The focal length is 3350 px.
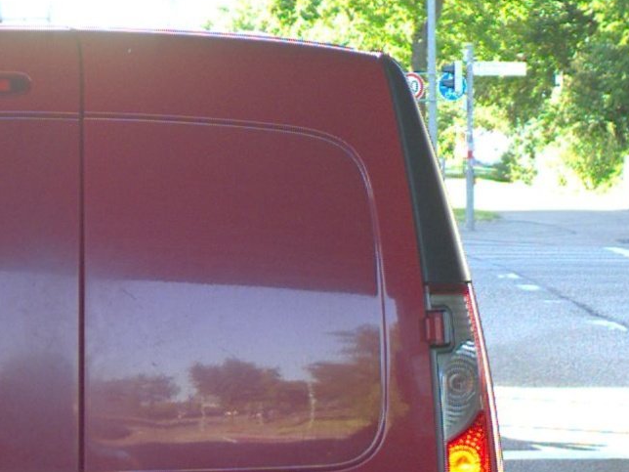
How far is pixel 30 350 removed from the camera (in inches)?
198

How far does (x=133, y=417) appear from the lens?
5078mm

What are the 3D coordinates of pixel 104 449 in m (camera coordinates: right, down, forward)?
(-0.32, 0.32, 5.02)

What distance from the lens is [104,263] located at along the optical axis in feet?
16.7

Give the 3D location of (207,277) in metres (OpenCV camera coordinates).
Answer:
(-0.16, 0.06, 5.12)

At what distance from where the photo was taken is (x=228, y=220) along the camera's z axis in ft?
16.9

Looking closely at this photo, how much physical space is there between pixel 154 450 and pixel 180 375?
5.0 inches

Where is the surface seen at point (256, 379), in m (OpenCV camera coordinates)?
(-0.09, 0.22, 5.10)

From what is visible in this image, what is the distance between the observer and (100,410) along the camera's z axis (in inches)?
199

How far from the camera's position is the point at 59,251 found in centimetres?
507

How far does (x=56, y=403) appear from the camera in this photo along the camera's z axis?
200 inches

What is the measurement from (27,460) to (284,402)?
1.32 feet

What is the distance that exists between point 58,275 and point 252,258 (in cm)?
30

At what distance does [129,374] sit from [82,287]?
150mm

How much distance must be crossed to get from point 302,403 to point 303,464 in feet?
0.32

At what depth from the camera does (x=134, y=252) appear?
16.7 ft

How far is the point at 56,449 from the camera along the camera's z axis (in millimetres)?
5058

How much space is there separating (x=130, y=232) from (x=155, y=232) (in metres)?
0.04
